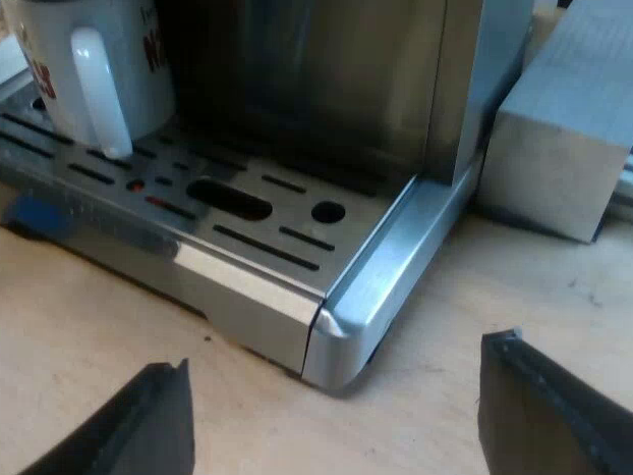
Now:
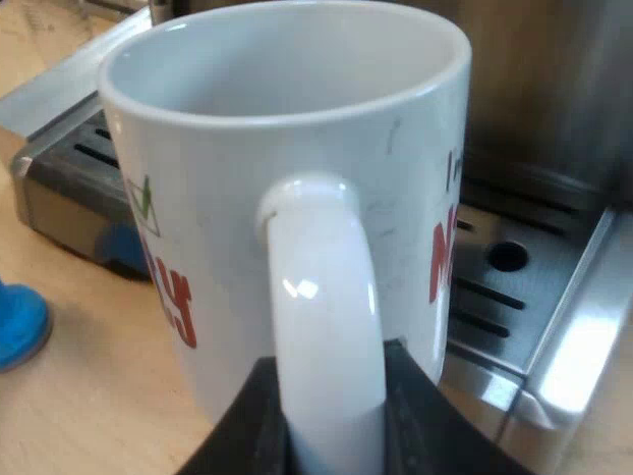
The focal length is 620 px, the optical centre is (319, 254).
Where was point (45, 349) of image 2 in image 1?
out of view
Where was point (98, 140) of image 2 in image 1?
[2, 121]
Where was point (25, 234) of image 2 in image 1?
out of view
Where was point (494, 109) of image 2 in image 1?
[325, 96]
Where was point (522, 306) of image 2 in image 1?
[333, 248]
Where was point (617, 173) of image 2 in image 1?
[418, 148]
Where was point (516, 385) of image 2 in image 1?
[316, 305]
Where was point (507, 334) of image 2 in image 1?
[316, 269]
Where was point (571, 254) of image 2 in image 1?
[377, 210]
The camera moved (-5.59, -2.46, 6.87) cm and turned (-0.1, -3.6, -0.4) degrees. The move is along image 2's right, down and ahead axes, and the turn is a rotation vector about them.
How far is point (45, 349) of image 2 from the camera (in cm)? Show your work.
In image 1: out of view, so can't triangulate
Depth ~ 32.8 cm
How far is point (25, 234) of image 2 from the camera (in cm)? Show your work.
In image 1: out of view, so can't triangulate
Depth ~ 38.6 cm
